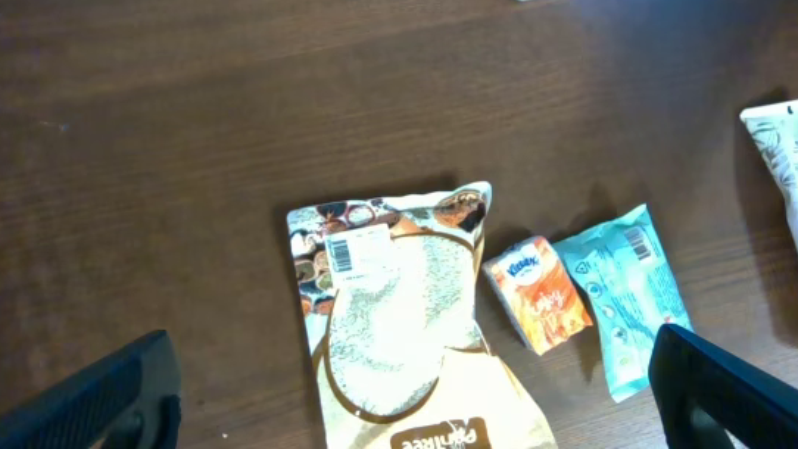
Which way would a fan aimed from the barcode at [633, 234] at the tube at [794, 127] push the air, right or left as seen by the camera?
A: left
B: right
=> B
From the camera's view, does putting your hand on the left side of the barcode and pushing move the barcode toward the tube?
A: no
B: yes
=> B
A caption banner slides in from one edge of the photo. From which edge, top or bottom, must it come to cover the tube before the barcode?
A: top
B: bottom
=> A
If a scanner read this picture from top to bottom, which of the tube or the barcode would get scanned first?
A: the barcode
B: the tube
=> B
